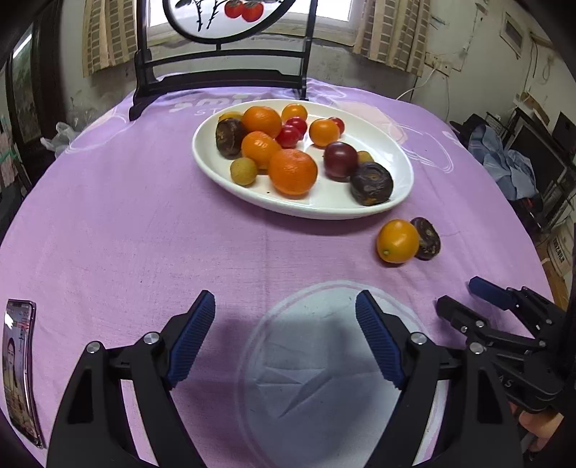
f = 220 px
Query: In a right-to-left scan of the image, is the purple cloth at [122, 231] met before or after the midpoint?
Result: After.
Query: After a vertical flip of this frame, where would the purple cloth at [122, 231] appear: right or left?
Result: Left.
